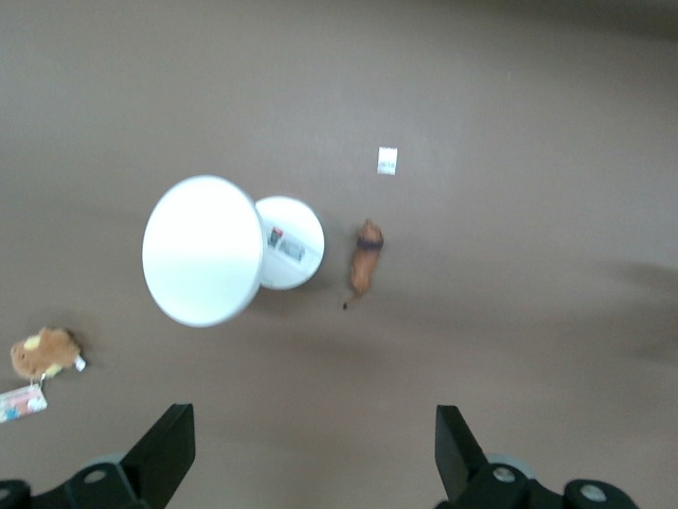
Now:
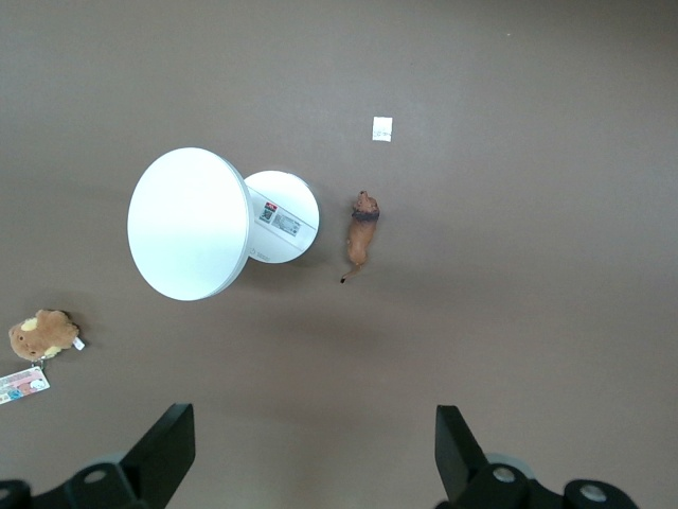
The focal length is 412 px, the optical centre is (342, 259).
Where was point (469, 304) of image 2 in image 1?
[469, 333]
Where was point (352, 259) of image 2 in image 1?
[355, 285]
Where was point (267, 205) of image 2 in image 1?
[273, 231]
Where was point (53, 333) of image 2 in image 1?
[55, 352]
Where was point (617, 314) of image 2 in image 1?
[614, 345]
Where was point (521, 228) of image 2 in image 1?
[520, 259]
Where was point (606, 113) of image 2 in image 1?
[601, 152]
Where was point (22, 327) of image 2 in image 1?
[25, 344]
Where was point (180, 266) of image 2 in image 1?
[193, 290]
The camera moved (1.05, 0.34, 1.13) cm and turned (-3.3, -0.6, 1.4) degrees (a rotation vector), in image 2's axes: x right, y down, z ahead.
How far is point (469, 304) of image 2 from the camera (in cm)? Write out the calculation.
In image 1: (469, 333)
Lens distortion: small
Corrected for the turn = (469, 333) rotated by (3.3, 0.6, -1.4) degrees = (474, 306)
Disparity in x = 474 - 469 = 5 px, too small to triangulate
Depth ≈ 57.5 cm
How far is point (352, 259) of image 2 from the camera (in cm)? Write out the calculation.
In image 1: (355, 285)
Lens distortion: small
Corrected for the turn = (355, 285) rotated by (3.3, 0.6, -1.4) degrees = (360, 261)
Disparity in x = 360 - 352 = 8 px, too small to triangulate
Depth ≈ 53.8 cm
